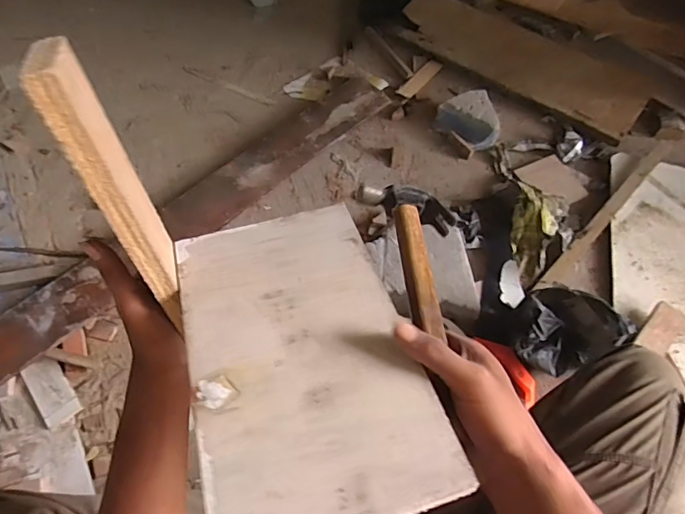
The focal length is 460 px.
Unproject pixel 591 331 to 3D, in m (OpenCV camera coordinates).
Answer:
(0.427, 0.129, 0.805)

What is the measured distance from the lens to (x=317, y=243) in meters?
0.379

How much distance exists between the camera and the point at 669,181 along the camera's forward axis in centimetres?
104.1

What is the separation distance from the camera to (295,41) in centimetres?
128.1

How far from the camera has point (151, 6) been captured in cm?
136.9

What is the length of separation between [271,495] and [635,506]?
15.41 inches

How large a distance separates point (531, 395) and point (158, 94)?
3.571ft

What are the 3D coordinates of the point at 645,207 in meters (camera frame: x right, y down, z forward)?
(0.650, -0.106, 1.019)

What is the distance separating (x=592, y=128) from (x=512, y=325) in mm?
622

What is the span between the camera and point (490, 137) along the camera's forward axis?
3.510 ft

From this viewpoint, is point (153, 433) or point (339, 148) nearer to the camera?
point (153, 433)

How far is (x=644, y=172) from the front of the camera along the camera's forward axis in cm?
102.4

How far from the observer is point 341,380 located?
30.1cm

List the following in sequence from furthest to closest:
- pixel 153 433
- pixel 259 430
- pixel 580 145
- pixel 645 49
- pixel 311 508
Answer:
1. pixel 645 49
2. pixel 580 145
3. pixel 153 433
4. pixel 259 430
5. pixel 311 508

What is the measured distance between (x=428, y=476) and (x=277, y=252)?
0.198 m

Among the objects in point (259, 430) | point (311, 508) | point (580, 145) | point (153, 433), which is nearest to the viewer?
point (311, 508)

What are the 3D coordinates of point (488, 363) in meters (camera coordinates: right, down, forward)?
(0.102, 0.074, 0.324)

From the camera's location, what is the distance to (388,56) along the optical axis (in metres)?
1.253

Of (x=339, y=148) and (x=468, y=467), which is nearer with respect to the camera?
(x=468, y=467)

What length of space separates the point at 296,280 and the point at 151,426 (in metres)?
0.160

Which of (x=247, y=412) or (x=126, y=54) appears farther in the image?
(x=126, y=54)

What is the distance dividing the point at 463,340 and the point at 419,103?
3.029ft

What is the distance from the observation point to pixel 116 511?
322mm
